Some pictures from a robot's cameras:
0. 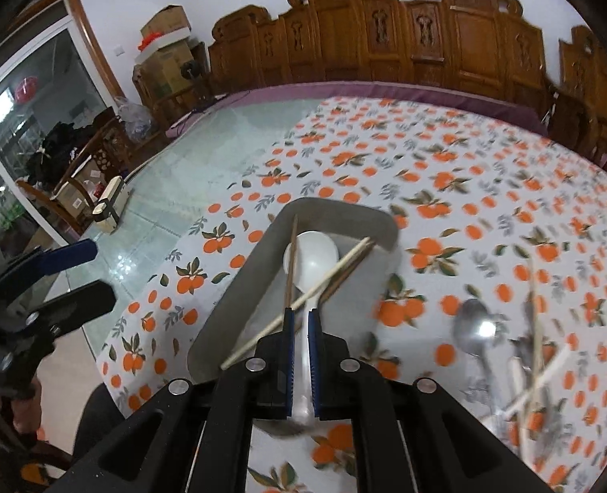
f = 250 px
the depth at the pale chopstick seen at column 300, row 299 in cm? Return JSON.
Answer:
{"answer_cm": 22.6}
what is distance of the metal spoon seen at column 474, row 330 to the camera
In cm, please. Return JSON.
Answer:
{"answer_cm": 17.6}
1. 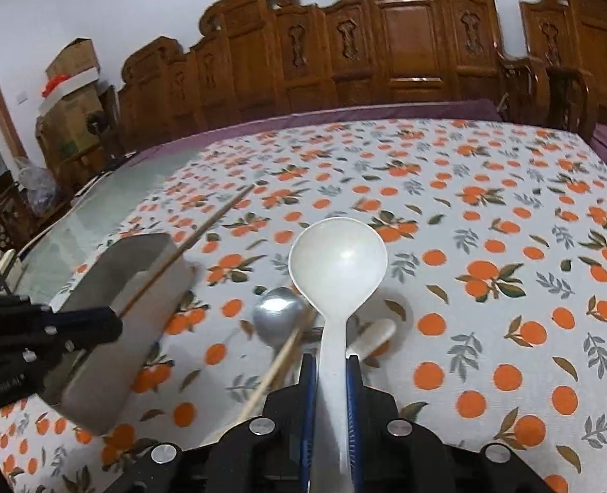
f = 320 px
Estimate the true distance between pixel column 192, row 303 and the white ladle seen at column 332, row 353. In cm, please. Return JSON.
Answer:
{"answer_cm": 21.7}
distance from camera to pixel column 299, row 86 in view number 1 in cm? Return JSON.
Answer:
{"answer_cm": 125.4}
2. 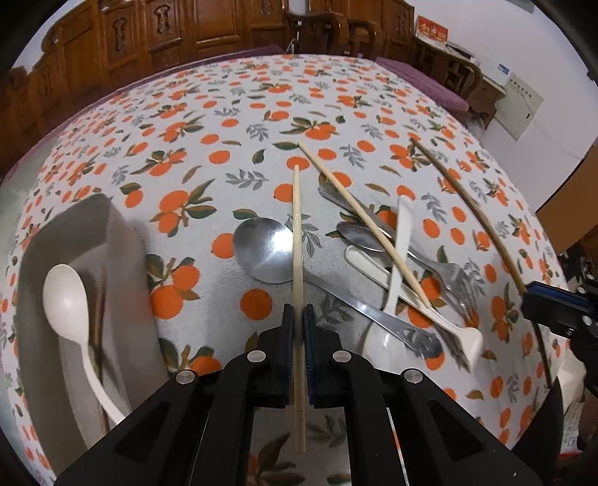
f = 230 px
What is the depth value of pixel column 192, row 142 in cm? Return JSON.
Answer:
{"answer_cm": 21.5}
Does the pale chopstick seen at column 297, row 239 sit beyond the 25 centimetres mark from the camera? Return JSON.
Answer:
{"answer": false}
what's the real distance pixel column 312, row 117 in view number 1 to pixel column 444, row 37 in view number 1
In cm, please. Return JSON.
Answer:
{"answer_cm": 61.3}
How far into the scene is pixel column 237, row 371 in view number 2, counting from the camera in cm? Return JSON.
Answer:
{"answer_cm": 7.1}
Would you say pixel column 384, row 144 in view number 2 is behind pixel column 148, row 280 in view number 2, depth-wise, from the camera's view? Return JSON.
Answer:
{"answer": true}
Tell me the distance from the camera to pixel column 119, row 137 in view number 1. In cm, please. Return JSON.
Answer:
{"answer_cm": 179.3}
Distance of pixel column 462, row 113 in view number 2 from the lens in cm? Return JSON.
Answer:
{"answer_cm": 73.6}
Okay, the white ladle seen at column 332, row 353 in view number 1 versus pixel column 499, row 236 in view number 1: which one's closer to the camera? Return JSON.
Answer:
{"answer": "white ladle seen at column 332, row 353 in view number 1"}
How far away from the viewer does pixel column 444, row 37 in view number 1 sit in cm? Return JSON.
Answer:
{"answer_cm": 92.4}
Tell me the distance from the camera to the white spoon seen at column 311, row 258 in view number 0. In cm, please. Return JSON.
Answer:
{"answer_cm": 24.6}
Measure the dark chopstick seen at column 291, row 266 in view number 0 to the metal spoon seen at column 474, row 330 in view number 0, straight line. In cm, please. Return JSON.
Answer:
{"answer_cm": 18.9}
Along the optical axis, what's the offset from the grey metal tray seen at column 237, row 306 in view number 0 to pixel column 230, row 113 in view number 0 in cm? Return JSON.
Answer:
{"answer_cm": 53.0}
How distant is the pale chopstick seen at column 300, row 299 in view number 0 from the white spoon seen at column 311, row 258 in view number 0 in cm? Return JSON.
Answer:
{"answer_cm": 4.3}
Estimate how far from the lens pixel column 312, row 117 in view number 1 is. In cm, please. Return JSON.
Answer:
{"answer_cm": 114.6}
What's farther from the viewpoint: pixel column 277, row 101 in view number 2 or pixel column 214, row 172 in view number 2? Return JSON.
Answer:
{"answer": "pixel column 277, row 101 in view number 2"}
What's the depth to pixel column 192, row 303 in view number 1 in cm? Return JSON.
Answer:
{"answer_cm": 29.9}
